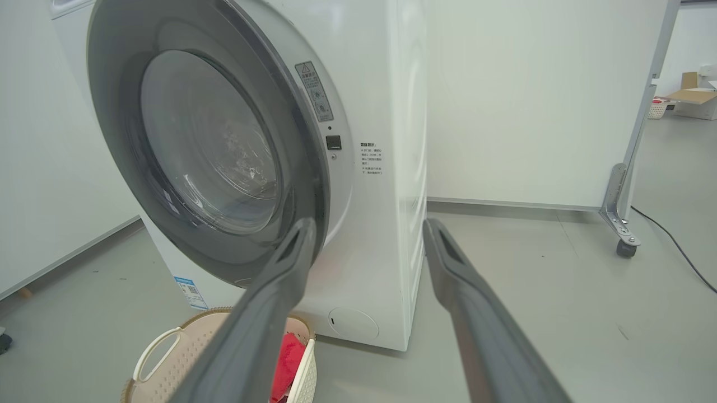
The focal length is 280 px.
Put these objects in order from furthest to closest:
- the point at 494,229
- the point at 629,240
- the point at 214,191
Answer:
the point at 494,229
the point at 629,240
the point at 214,191

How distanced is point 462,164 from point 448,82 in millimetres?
287

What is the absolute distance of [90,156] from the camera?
1008 millimetres

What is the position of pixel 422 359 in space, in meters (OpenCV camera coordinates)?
(0.145, 0.306, 0.615)

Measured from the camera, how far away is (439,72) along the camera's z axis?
87.5 cm

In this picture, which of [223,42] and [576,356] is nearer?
[223,42]

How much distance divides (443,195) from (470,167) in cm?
14.9

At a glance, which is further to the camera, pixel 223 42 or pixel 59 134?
pixel 59 134

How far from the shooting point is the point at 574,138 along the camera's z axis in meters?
0.847

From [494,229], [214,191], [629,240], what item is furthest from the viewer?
[494,229]

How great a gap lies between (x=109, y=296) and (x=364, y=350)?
0.933 meters

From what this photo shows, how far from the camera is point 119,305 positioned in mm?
895

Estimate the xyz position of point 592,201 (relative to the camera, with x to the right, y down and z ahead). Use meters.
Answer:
(0.810, -0.077, 0.922)

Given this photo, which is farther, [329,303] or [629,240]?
[629,240]

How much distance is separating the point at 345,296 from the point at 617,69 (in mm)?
953

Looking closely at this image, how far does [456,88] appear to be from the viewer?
884 millimetres

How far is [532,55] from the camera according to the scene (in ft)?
2.534

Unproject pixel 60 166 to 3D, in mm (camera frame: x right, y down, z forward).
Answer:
(-1047, -201, 925)

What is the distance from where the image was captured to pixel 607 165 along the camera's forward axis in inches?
33.58

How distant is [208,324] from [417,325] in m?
0.490

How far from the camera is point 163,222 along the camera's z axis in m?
0.525

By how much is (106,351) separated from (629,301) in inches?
54.23

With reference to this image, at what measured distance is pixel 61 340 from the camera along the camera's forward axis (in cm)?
77.1
